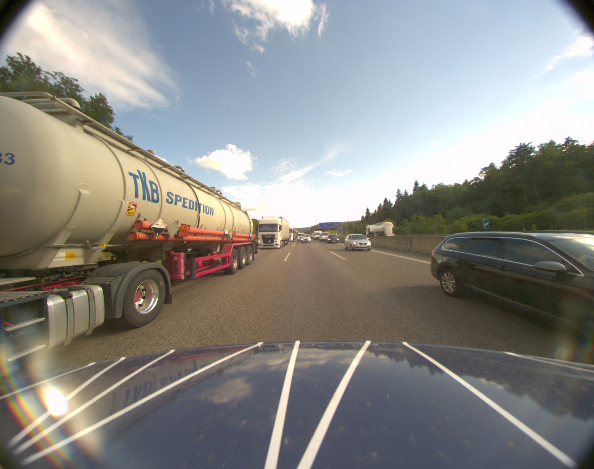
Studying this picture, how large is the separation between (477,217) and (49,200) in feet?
203

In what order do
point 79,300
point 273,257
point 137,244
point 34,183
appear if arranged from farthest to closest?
point 273,257 > point 137,244 > point 79,300 > point 34,183

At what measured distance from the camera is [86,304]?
2.81 meters

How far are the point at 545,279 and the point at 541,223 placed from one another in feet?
153

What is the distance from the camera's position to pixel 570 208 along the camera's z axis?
31.8 metres

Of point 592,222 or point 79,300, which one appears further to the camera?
point 592,222

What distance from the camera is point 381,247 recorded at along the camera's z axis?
2117 centimetres

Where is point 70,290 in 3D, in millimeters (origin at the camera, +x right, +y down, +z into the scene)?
(-3437, 801, 3141)

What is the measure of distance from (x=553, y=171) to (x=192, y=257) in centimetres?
10042

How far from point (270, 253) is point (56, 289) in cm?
1561

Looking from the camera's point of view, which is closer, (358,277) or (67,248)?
(67,248)

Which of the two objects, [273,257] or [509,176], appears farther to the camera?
[509,176]

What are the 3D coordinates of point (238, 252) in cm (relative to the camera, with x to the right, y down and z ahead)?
(-273, 74, 957)

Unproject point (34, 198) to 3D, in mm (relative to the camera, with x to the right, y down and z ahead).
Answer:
(-3081, -444, 2441)

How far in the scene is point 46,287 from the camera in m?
3.04

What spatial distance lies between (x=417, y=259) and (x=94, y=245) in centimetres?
1349

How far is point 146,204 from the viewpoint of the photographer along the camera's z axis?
4.05 meters

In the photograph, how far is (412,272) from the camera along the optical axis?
830cm

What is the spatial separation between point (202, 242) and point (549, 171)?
100206 millimetres

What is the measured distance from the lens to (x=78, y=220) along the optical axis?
290 cm

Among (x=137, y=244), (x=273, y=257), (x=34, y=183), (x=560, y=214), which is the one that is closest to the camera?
(x=34, y=183)

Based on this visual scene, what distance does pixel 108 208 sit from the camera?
10.8 ft

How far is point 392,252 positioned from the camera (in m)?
16.7
